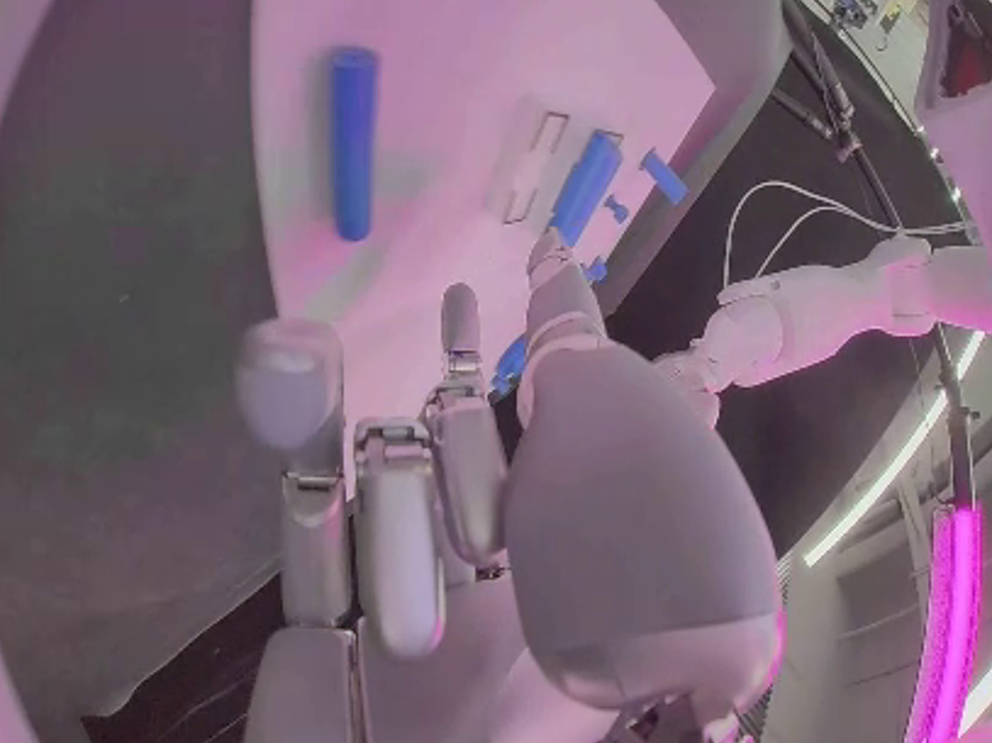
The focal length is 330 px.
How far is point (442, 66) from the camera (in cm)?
8.9
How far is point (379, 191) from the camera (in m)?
0.108
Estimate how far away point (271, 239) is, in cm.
8.5
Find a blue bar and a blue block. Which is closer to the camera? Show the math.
Blue bar: at (352, 140), depth ≈ 7.3 cm
Blue block: at (583, 183), depth ≈ 16.8 cm
Compare the depths: 7.3 < 16.8
Answer: blue bar
